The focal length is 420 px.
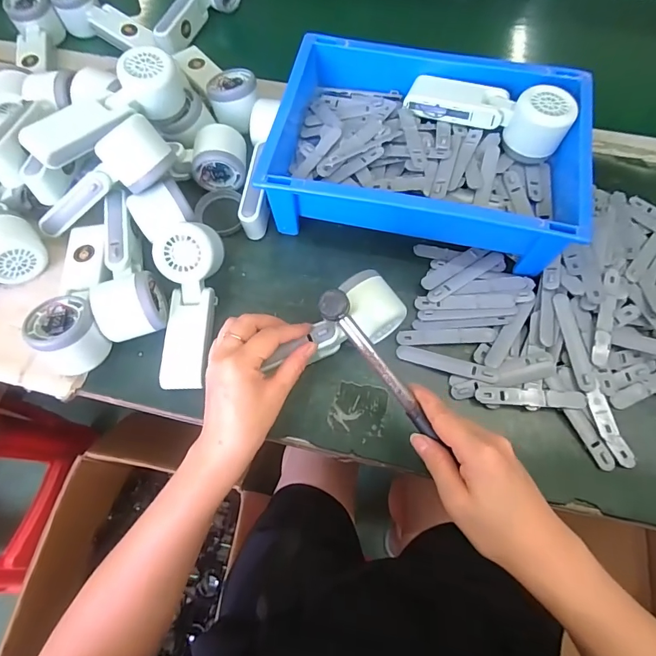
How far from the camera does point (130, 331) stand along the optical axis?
16.39 inches

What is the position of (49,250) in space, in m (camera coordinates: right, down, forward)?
(-0.300, -0.084, 0.450)

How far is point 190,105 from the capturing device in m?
0.47

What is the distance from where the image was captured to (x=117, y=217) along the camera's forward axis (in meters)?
0.43

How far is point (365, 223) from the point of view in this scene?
45.3cm

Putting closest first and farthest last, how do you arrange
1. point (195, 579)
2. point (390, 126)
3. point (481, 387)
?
1. point (481, 387)
2. point (390, 126)
3. point (195, 579)

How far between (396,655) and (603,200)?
1.768 feet

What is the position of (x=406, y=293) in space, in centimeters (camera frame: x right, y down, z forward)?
(8.1, -3.6, 43.9)

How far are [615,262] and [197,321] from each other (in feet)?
1.35

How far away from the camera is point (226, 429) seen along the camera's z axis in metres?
0.32

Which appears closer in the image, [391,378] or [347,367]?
[391,378]

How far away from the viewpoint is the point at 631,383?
392 millimetres

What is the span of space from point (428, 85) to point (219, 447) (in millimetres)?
426

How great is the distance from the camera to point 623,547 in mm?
758

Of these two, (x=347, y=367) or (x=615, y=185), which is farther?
(x=615, y=185)

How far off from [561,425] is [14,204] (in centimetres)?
60.3

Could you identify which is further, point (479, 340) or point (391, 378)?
point (479, 340)

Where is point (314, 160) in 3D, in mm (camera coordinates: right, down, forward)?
(-15, -174, 433)

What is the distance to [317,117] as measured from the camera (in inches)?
18.94

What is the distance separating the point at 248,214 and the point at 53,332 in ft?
0.69

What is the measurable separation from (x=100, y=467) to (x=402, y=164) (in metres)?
0.78

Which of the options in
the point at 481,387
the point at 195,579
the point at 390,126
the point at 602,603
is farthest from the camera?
the point at 195,579

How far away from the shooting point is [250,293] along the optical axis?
449 millimetres
